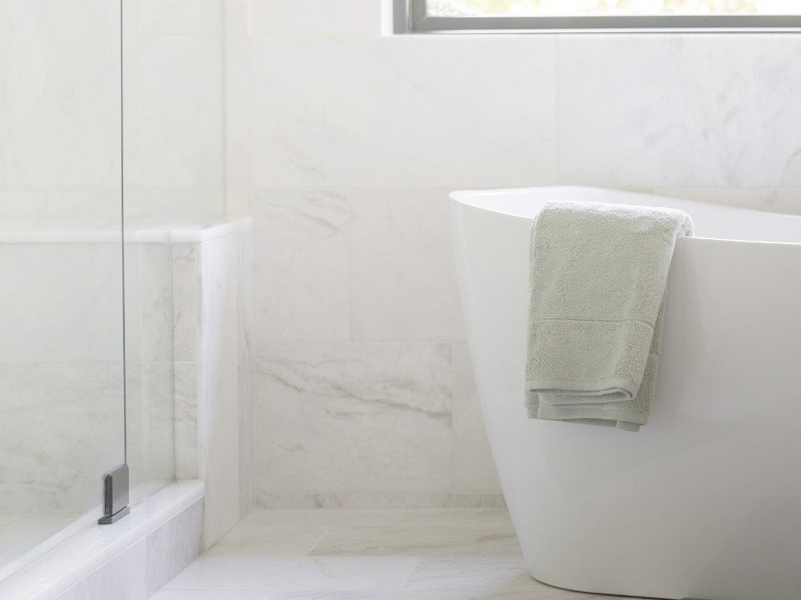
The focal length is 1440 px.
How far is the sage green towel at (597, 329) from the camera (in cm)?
222.3
